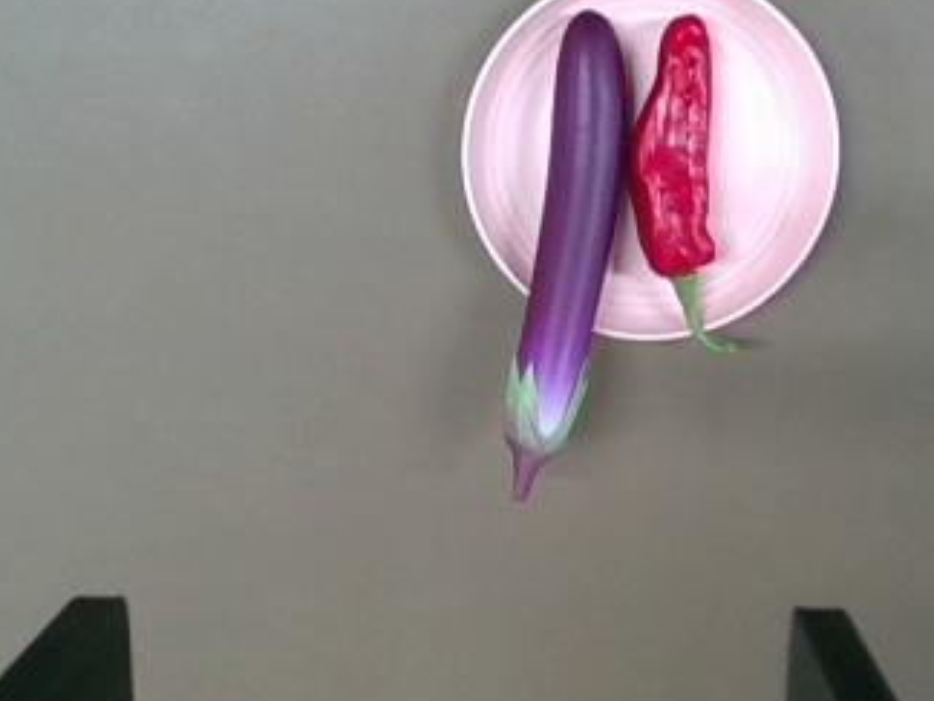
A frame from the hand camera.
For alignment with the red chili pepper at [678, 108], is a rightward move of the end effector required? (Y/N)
Y
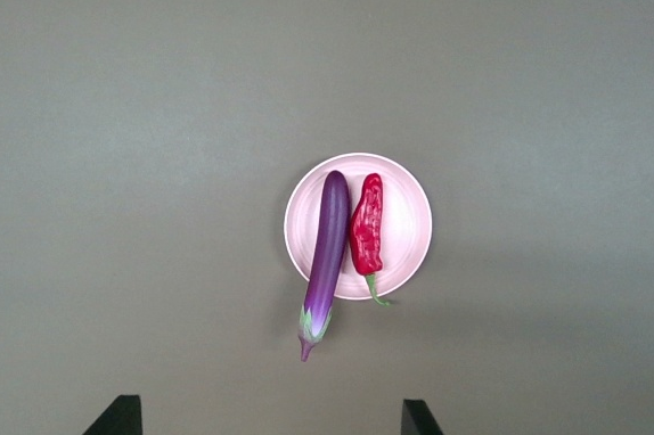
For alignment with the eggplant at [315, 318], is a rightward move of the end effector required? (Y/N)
Y
